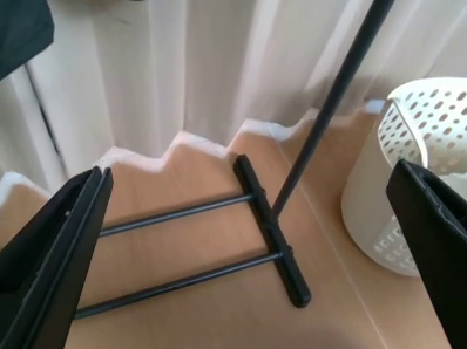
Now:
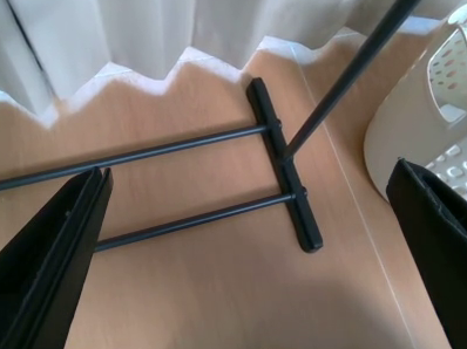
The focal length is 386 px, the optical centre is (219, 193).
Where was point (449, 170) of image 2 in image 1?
hidden
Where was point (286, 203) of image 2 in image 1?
[275, 261]
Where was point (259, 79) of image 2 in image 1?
[244, 155]
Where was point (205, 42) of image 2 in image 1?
[195, 125]
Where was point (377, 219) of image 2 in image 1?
[360, 273]
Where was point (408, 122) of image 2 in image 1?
[371, 180]
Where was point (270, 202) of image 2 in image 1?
[260, 260]
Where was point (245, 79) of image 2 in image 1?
[232, 156]
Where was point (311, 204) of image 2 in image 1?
[297, 261]
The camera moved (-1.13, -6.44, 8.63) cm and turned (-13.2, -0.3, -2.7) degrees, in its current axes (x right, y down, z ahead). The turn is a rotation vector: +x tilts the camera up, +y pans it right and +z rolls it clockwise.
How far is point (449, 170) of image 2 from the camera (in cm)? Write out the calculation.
In image 1: hidden, so can't triangulate
Depth by eye ≈ 62.3 cm
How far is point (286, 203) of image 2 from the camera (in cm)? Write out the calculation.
In image 1: (275, 261)
Lens distortion: small
Without the rotation = (275, 261) rotated by (13.2, 0.3, 2.7) degrees = (275, 174)
Disparity in y = 174 - 203 = -29 px
Pixels from centre = 174 - 193 = -19 px
Depth = (focal length · move down - pixels from centre · move ahead) / disparity = (386 · (-6.44) - (-19) · 8.63) / (-29) = (-2485.84 - (-163.97)) / (-29) = -2321.87 / (-29) = 80.1 cm
